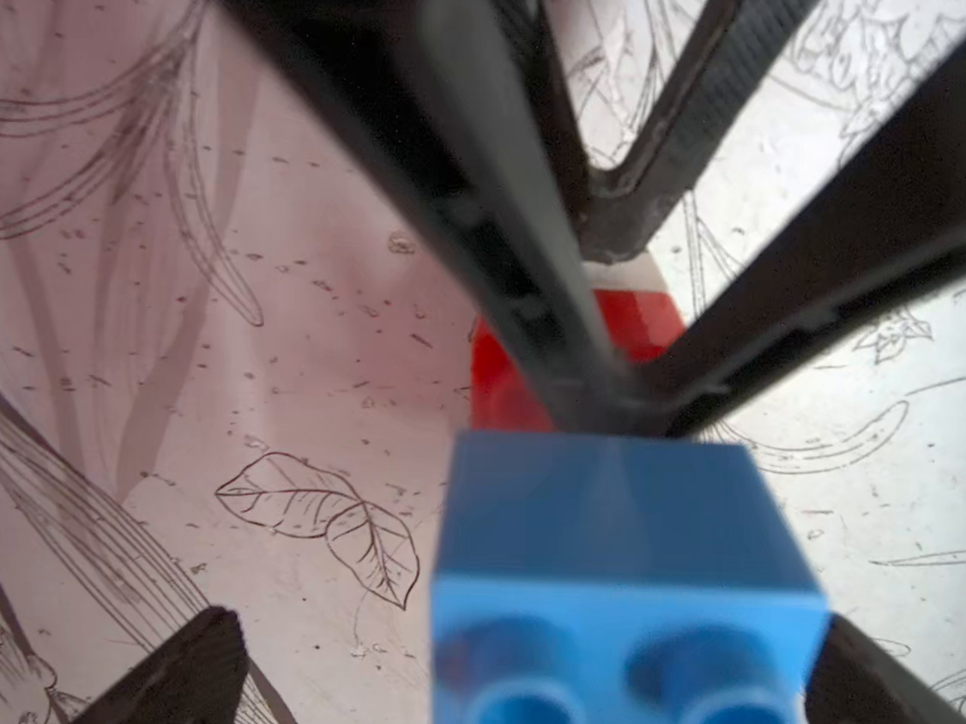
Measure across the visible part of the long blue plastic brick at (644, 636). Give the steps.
Actual span: about 3.1 cm
Endpoints: (433, 636), (822, 636)
Span in the image = 822 - 433 = 389 px
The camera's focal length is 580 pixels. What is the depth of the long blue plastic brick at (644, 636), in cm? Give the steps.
Distance = focal length * actual span / span in the image = 580 * 3.1 / 389 = 4.6 cm
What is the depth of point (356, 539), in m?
0.17
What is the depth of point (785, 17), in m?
0.07
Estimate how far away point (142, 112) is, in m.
0.13
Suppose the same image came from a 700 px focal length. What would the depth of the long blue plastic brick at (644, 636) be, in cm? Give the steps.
Distance = focal length * actual span / span in the image = 700 * 3.1 / 389 = 5.6 cm
